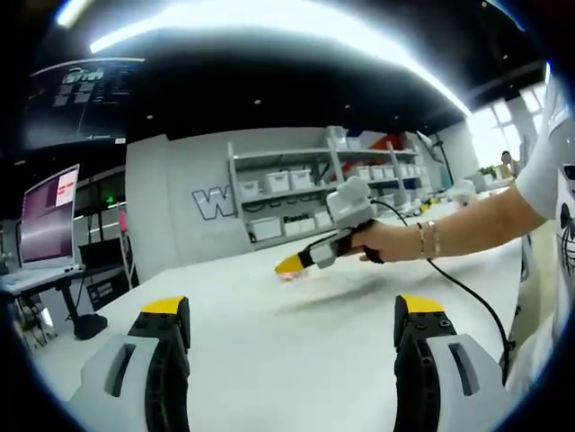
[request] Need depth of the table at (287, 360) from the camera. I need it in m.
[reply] roughly 0.155 meters
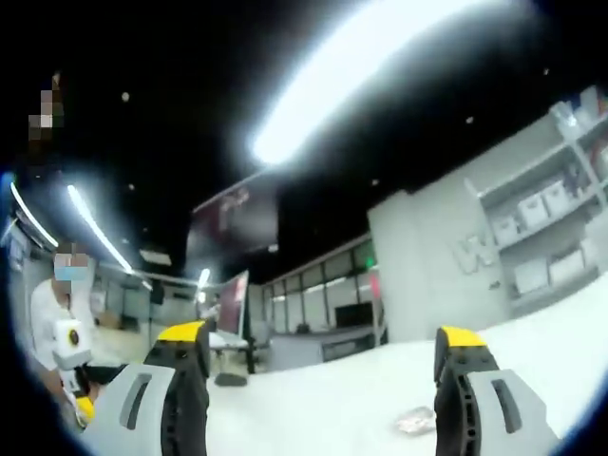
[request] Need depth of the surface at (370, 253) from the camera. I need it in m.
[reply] roughly 4.090 meters
